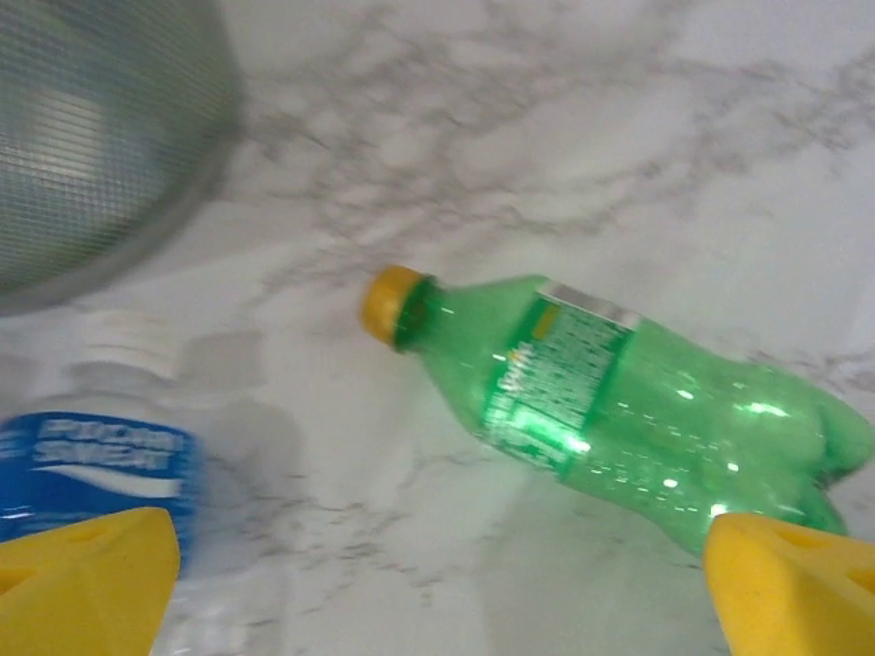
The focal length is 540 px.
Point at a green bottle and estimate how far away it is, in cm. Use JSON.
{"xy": [678, 433], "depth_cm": 15.0}
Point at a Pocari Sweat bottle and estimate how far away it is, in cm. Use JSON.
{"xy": [89, 451], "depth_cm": 15.2}
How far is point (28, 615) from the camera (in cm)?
6.2
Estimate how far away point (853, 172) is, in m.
0.25
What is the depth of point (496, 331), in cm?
16.4
